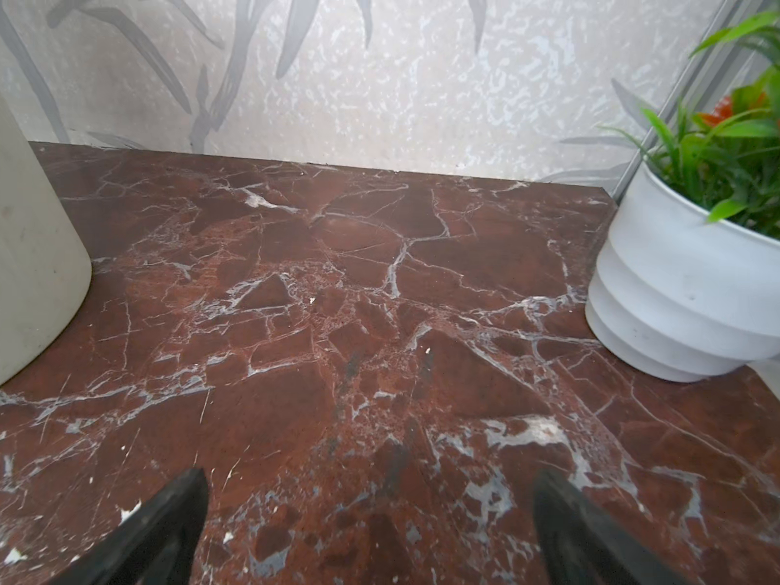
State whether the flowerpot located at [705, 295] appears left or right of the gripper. right
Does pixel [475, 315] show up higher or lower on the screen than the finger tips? higher
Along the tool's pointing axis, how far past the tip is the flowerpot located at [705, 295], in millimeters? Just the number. 100
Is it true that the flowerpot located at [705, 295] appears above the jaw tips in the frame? yes
